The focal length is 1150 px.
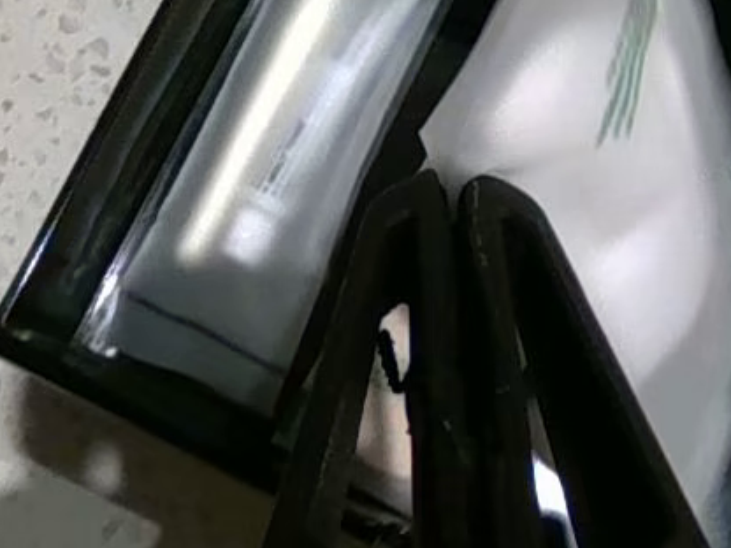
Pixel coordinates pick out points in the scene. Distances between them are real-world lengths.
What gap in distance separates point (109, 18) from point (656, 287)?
0.163m

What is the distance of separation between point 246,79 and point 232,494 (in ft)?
0.288

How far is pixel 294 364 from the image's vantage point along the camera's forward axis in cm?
22.8

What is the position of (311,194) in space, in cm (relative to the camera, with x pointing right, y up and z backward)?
(-1.1, 1.7, -23.7)

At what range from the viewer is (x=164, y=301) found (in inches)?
9.33

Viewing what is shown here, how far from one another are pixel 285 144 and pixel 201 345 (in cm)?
4.5

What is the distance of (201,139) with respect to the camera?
0.242 m

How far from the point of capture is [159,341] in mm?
237

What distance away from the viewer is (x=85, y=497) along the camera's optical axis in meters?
0.244

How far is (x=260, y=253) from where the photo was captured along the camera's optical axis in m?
0.235

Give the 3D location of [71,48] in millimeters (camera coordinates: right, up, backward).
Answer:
(-69, 53, -267)

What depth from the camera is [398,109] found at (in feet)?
0.793

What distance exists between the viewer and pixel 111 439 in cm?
24.7

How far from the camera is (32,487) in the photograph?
24.4 centimetres

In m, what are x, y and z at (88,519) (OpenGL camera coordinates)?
(-0.059, -0.052, -0.243)
